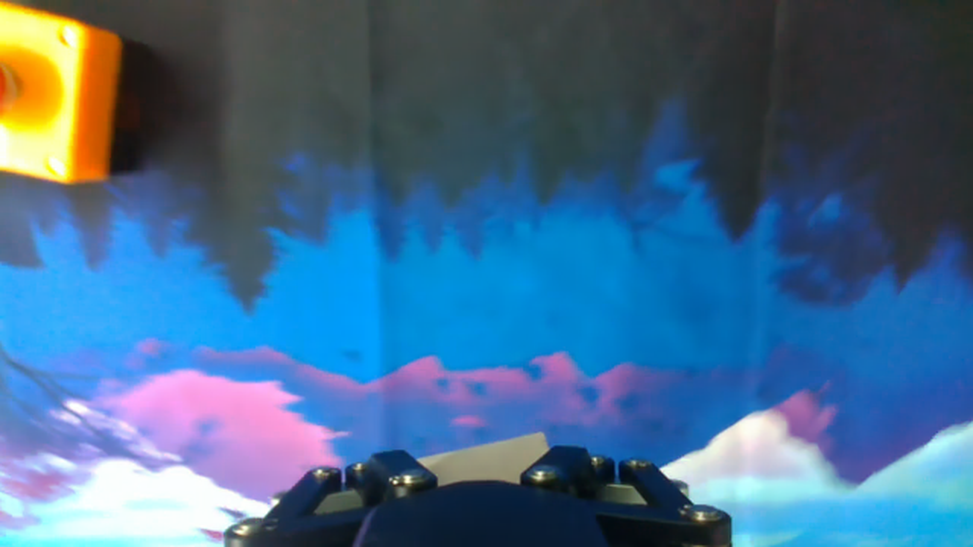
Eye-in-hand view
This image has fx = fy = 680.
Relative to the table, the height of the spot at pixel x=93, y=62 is fifty-four millimetres.
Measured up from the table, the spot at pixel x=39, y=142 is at sixty-four millimetres.
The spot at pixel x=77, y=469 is zero millimetres above the table.
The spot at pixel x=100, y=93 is forty-six millimetres above the table.
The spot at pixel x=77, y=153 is fifty-nine millimetres above the table.
